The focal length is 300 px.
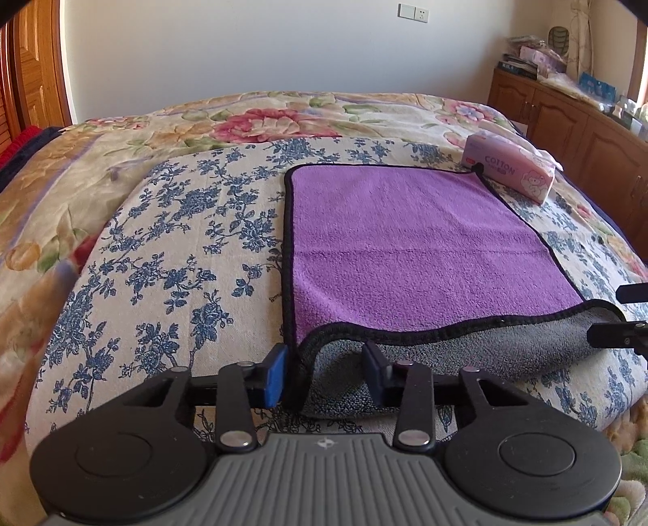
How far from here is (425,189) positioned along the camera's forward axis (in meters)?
0.349

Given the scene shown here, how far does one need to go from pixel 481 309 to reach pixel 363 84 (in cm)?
159.4

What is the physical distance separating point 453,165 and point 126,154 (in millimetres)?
625

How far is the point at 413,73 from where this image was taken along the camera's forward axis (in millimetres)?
1341

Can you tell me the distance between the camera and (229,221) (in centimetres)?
28.2

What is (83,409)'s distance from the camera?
133mm

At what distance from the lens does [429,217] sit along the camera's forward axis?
0.984 ft

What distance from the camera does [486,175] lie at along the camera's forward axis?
42.3 cm

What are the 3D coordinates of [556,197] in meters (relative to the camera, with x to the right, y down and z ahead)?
(0.408, -0.148, 0.406)

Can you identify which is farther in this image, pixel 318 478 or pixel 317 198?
pixel 317 198

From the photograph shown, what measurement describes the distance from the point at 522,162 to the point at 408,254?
0.299 meters

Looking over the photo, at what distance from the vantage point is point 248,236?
10.50 inches

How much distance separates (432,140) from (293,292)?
0.538m

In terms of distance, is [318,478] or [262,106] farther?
[262,106]

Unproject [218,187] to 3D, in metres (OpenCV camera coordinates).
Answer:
(-0.132, -0.112, 0.335)

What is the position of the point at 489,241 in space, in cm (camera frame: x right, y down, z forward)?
(16.7, -4.0, 27.7)

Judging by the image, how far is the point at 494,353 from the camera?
16.4cm

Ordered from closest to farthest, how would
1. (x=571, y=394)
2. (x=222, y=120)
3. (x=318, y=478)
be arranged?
(x=318, y=478) < (x=571, y=394) < (x=222, y=120)

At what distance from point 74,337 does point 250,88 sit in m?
1.565

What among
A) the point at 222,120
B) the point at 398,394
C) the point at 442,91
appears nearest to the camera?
the point at 398,394

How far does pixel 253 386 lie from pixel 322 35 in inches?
65.49

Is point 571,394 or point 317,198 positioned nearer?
point 571,394

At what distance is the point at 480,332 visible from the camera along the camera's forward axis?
17.6 cm
